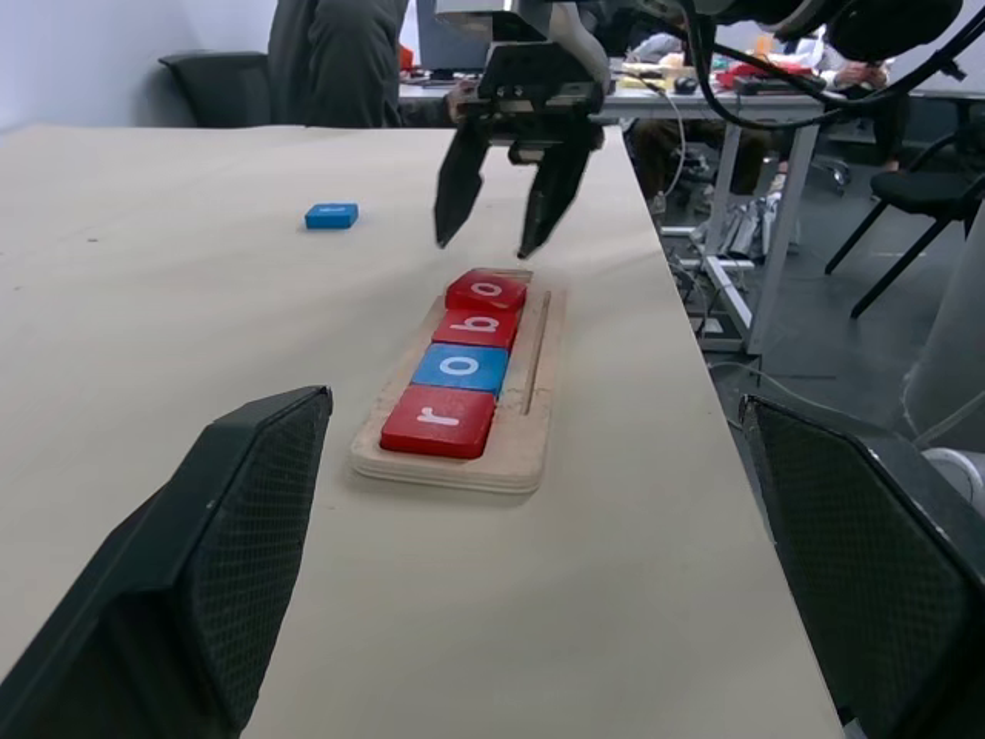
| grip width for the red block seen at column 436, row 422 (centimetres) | 3.2 |
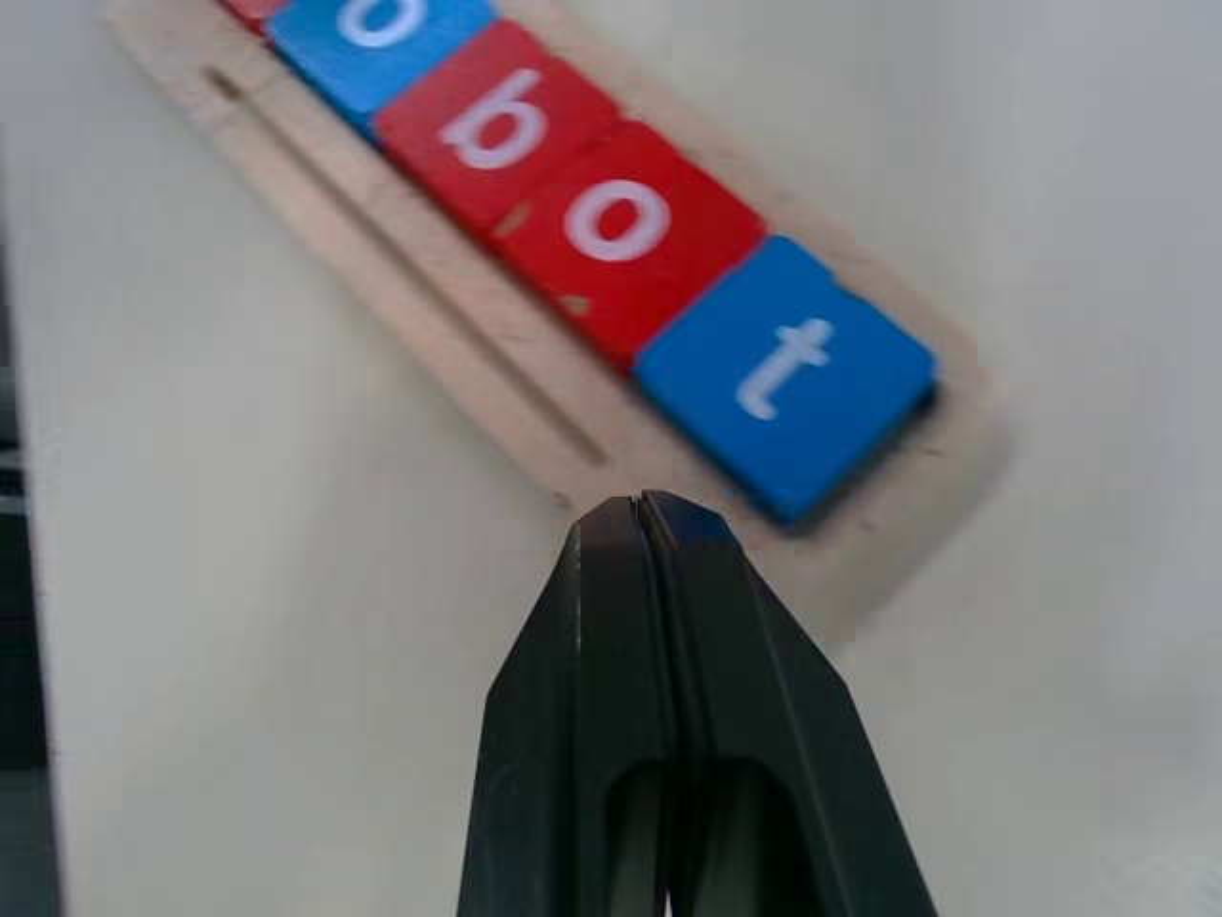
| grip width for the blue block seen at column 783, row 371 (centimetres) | 3.4 |
